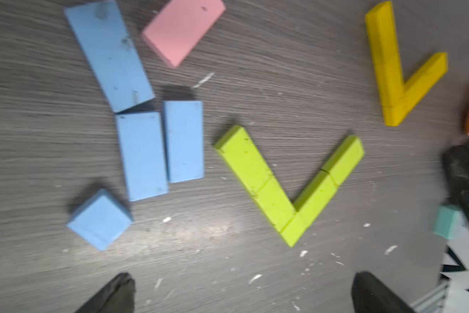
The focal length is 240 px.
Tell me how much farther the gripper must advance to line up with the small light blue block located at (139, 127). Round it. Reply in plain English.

For the fingertips to be even with the small light blue block located at (139, 127), the arm must advance 4 in.

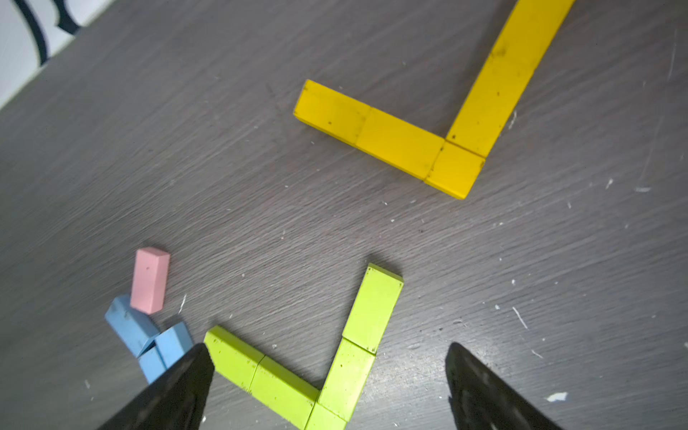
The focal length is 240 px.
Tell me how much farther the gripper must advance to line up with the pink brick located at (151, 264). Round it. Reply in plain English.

For the fingertips to be even with the pink brick located at (151, 264), the arm must advance 6 in.

